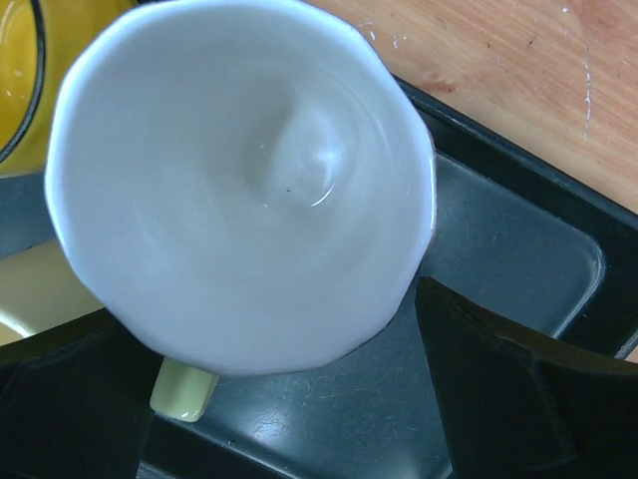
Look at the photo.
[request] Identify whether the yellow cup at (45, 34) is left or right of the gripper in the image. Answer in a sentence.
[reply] To center on the yellow cup at (45, 34), the arm must translate left.
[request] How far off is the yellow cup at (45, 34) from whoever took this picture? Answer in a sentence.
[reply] The yellow cup at (45, 34) has a depth from the camera of 0.100 m.
